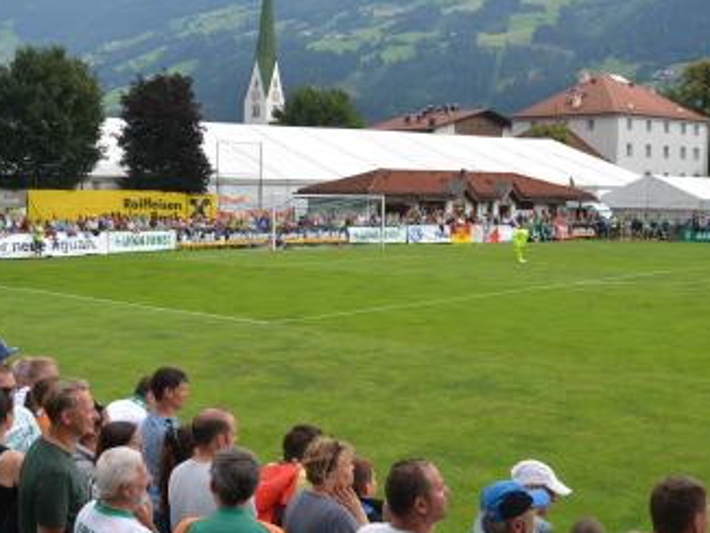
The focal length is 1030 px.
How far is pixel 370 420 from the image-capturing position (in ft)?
43.1

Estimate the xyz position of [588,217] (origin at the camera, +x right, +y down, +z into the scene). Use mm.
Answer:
(14708, -3120, 65781)

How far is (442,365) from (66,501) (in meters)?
12.6

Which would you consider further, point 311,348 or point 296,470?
point 311,348

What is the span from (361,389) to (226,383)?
2032mm

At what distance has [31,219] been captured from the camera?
49807mm

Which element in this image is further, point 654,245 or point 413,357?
point 654,245

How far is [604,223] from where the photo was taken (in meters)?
62.2

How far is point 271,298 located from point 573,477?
17.3 metres

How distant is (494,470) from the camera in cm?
1092

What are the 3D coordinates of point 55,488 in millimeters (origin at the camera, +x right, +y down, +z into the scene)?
(-1452, 1074, 5003)

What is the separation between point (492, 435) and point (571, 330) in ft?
31.1

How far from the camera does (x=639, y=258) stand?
43.3m

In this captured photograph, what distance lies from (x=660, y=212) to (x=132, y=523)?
6730 centimetres

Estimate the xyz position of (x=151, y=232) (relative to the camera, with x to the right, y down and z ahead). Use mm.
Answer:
(-9460, -1575, 47750)

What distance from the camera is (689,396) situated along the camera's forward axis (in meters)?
14.9

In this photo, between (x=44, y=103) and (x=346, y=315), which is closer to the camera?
(x=346, y=315)

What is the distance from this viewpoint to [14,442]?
20.6 ft

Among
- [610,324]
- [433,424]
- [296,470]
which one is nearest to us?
[296,470]

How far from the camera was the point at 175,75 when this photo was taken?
64589mm

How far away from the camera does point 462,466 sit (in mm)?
11064

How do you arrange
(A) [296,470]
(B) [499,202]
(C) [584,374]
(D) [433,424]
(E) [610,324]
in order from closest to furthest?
(A) [296,470] < (D) [433,424] < (C) [584,374] < (E) [610,324] < (B) [499,202]

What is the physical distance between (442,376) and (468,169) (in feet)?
183
